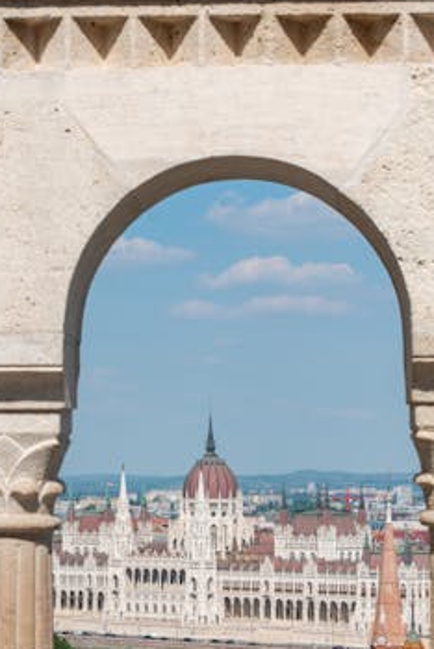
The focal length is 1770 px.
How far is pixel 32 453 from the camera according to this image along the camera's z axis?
19.1ft

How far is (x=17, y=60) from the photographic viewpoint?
5.95 meters

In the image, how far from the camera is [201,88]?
19.3 feet

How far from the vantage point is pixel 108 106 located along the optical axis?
5.89m

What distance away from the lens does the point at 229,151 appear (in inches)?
229

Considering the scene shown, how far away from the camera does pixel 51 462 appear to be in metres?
5.88

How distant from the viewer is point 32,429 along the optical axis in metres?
5.85

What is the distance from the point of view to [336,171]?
19.0ft

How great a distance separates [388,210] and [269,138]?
1.50 ft

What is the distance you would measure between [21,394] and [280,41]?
57.2 inches

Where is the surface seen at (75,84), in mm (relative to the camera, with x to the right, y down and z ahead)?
(-476, -805, 5919)

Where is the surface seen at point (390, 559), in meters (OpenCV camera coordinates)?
(5.50, 7.44, 56.61)

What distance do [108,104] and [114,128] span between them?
0.29ft

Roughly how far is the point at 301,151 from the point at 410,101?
0.40 m

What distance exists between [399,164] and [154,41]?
0.92m

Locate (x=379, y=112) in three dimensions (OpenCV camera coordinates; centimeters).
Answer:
(53, -70, 582)

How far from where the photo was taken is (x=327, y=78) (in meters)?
5.85

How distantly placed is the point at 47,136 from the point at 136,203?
388 mm
